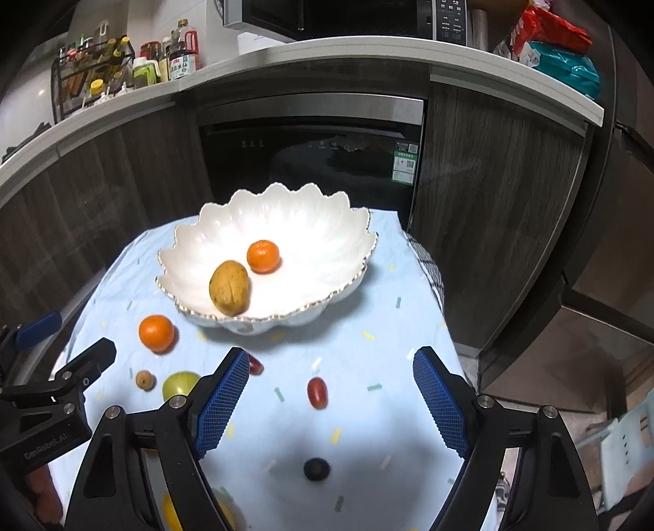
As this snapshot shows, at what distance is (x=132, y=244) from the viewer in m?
0.40

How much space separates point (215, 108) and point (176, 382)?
0.63 metres

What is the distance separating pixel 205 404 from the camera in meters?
0.07

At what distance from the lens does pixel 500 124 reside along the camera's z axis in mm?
296

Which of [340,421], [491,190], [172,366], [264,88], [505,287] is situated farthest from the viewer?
[505,287]

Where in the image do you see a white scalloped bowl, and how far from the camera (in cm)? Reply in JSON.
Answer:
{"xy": [319, 220], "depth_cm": 38.3}

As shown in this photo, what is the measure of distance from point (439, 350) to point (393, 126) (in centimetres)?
38.5

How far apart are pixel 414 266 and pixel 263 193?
269 mm

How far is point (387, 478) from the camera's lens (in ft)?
0.51

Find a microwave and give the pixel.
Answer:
(335, 16)

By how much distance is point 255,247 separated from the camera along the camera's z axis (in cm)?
31.9

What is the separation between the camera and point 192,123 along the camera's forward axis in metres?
0.54

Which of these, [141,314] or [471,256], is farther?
[471,256]

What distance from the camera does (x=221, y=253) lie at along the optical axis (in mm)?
362

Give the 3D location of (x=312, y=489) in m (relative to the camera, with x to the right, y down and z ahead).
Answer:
(-0.015, 0.168, 0.153)

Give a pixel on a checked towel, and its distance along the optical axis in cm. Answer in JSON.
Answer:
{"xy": [429, 261], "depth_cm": 35.9}

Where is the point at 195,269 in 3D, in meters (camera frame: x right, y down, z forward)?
(-0.190, -0.017, 0.318)

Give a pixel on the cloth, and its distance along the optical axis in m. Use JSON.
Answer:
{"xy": [408, 326], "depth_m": 0.266}

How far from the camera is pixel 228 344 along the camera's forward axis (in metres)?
0.26

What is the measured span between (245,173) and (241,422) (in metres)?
0.59

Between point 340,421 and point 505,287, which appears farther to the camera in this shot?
point 505,287
